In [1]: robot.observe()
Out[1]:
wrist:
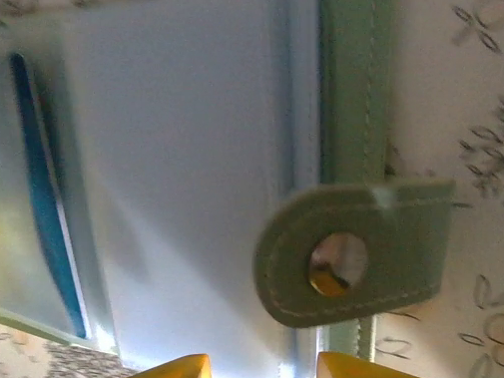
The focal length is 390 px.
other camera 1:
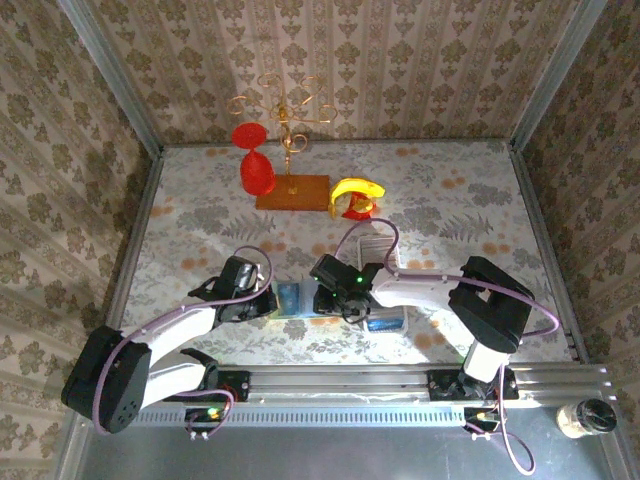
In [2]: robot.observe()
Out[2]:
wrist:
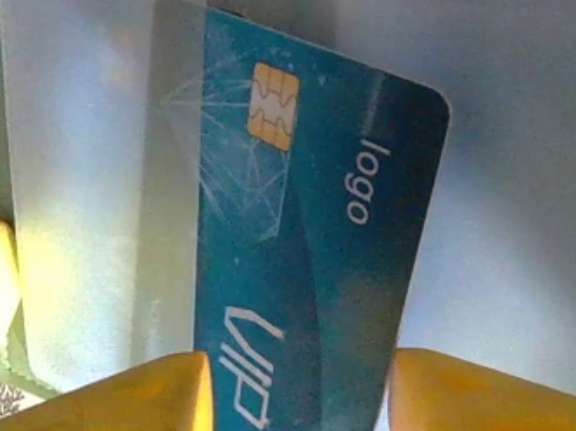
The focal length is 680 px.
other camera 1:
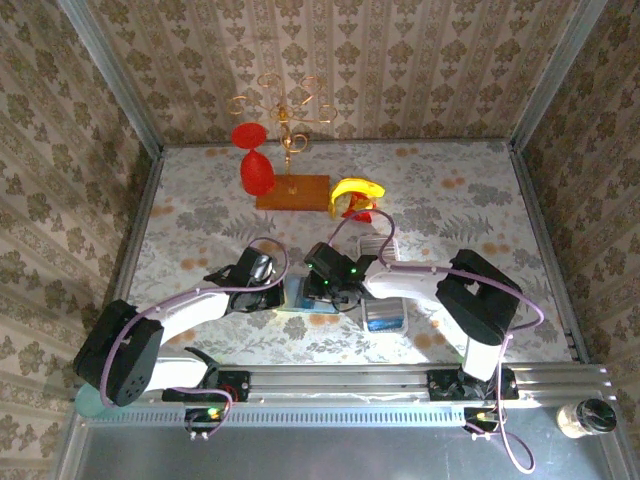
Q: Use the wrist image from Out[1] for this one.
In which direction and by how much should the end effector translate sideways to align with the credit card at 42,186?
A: 66 mm left
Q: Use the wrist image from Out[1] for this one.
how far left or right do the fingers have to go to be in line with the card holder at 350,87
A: 18 mm right
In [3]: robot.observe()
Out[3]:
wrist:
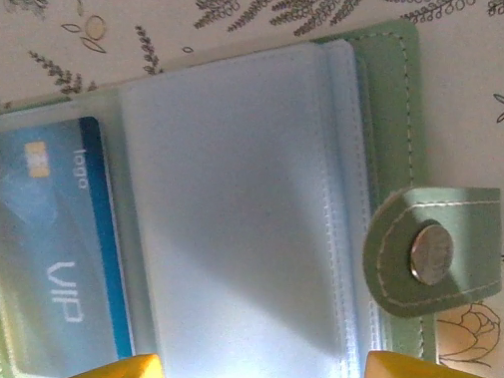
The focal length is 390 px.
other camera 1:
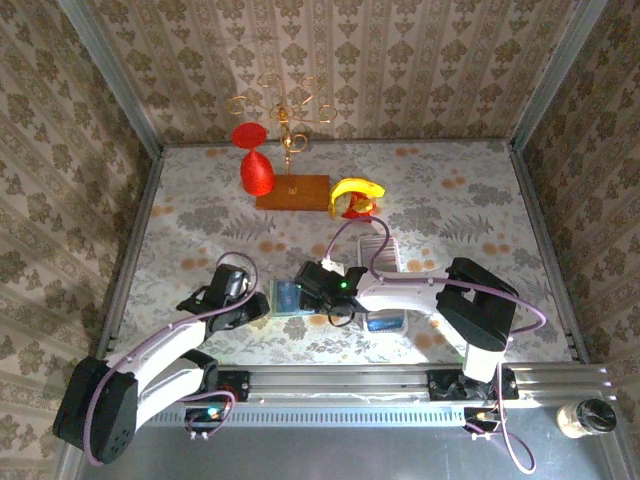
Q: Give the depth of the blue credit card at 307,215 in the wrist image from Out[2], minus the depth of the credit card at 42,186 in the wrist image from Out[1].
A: -20 mm
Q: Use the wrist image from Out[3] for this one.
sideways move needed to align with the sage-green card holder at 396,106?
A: 32 mm right
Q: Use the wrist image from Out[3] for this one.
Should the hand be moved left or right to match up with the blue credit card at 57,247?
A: left
